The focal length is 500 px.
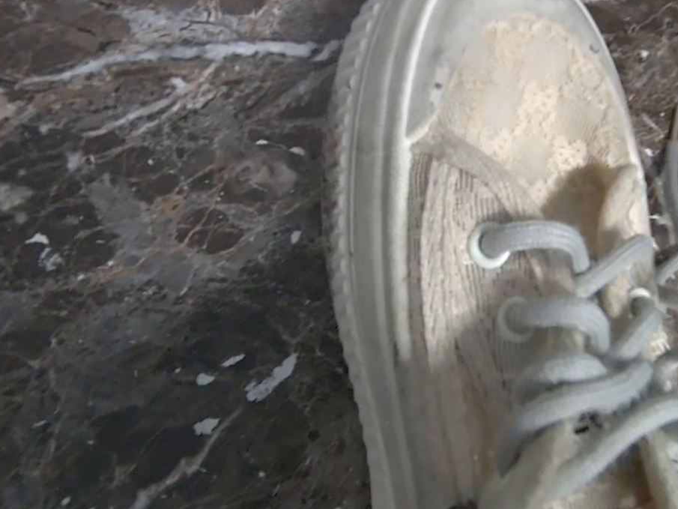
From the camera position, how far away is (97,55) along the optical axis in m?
0.198

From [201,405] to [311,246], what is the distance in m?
0.057

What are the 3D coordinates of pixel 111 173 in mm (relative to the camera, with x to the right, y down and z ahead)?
(-70, -25, 189)

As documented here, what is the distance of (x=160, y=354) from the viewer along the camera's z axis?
0.178 meters

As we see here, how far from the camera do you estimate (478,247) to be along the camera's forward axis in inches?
4.10

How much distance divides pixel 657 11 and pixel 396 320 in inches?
7.97

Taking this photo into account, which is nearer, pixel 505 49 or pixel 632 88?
pixel 505 49

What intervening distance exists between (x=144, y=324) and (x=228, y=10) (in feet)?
0.356

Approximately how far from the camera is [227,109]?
194mm

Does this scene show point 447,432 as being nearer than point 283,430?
Yes

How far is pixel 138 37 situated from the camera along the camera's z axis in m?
0.199

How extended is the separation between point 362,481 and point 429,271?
0.090 metres

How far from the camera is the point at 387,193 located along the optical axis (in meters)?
0.113

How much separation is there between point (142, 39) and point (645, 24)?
0.205 m

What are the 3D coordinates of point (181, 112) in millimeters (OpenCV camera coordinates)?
(-51, -46, 193)

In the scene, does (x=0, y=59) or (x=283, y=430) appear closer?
(x=283, y=430)

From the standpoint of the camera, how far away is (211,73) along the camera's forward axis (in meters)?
0.196

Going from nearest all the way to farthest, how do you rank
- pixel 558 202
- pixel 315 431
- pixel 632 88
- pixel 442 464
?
1. pixel 442 464
2. pixel 558 202
3. pixel 315 431
4. pixel 632 88

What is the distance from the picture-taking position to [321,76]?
19.6 centimetres

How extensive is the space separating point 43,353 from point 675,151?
0.778 feet

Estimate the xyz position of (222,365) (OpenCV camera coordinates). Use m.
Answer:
(-0.034, 0.033, 0.176)

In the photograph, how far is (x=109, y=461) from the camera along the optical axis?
0.172 metres

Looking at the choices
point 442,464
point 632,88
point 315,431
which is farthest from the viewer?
point 632,88
